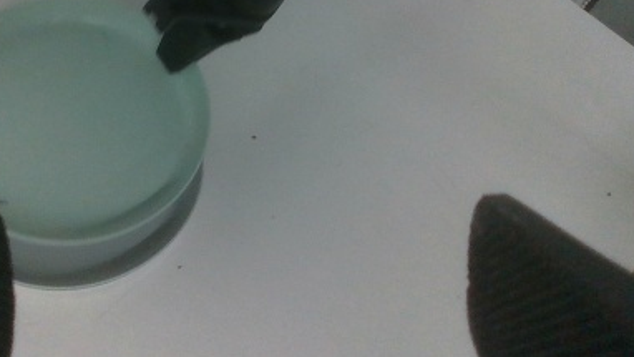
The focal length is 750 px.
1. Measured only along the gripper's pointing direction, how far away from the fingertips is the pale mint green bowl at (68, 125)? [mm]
The forward offset of the pale mint green bowl at (68, 125) from the gripper's fingertips along the gripper's pointing direction is 349mm.
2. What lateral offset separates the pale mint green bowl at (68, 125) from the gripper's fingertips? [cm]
The sideways correction needed to align the end effector with the pale mint green bowl at (68, 125) is 10.0cm left.
